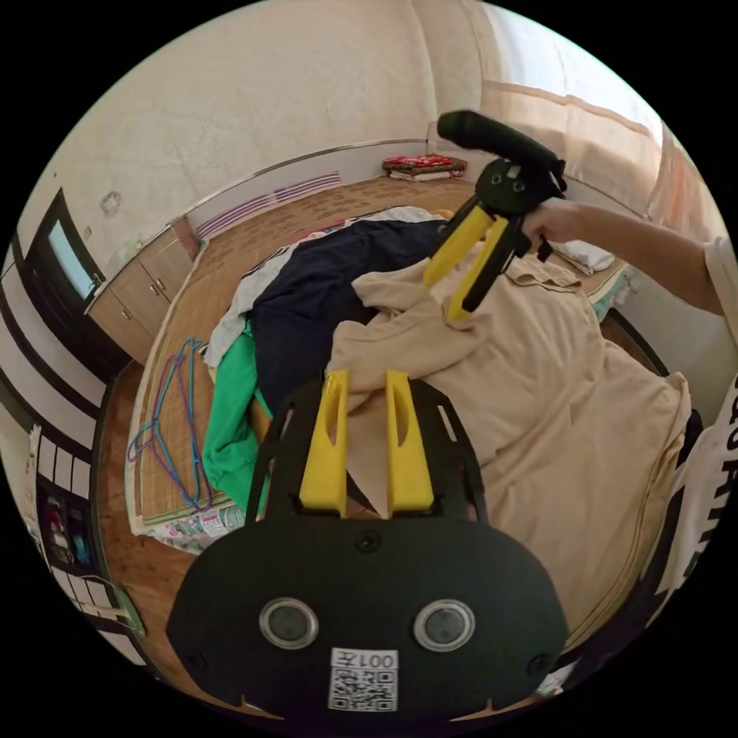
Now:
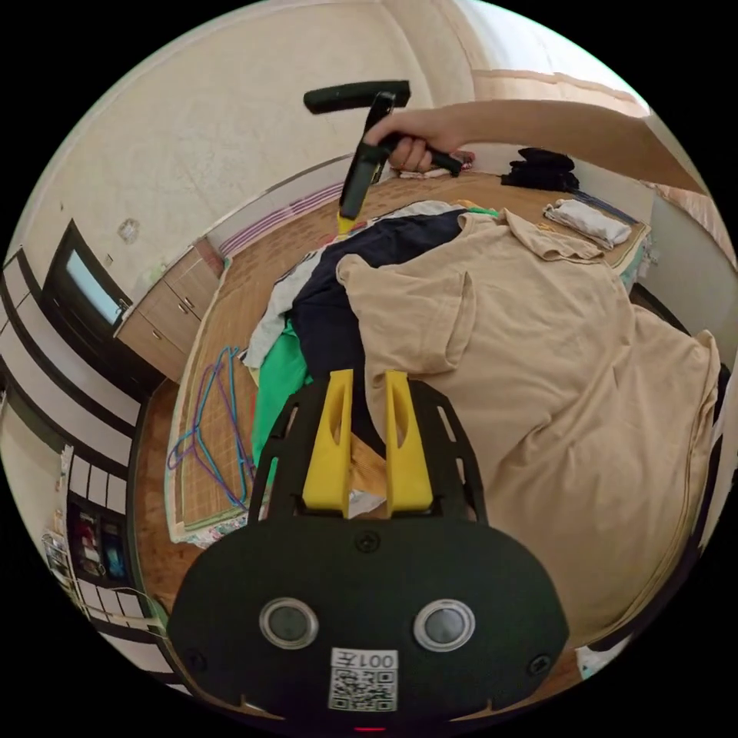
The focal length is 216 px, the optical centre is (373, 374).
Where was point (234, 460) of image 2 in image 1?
[189, 460]
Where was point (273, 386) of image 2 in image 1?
[228, 389]
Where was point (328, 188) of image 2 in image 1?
[315, 179]
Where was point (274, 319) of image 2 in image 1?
[235, 318]
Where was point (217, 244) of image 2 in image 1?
[196, 225]
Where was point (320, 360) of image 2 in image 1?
[271, 371]
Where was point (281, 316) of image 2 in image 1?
[242, 315]
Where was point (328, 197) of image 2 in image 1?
[314, 188]
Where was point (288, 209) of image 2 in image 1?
[272, 196]
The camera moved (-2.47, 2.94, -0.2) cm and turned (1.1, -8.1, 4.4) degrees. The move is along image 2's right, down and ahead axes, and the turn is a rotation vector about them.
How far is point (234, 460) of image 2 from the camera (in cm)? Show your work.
Same point in image 1: (189, 460)
Lens distortion: too large to triangulate
Depth ≈ 36.0 cm
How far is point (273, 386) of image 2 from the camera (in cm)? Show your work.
Same point in image 1: (228, 389)
Lens distortion: too large to triangulate
Depth ≈ 35.6 cm
